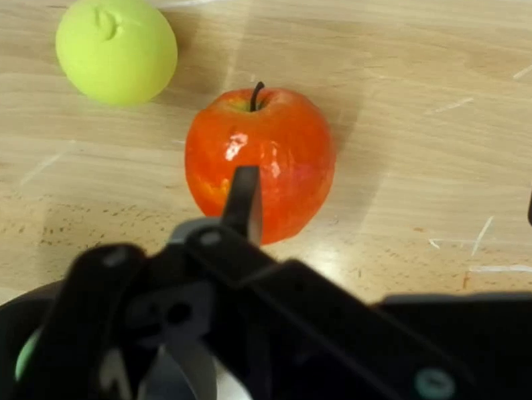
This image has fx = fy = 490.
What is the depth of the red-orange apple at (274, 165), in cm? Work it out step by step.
True size: about 7.8 cm
Edges: (192, 122), (328, 194)
Size in the image = sqrt((328 - 192)^2 + (194 - 122)^2) = 154 px
Depth = focal length * true size / size in the image = 490 * 7.8 / 154 = 24.8 cm
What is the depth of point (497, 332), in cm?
8.7
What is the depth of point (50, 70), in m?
0.32
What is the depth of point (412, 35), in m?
0.27
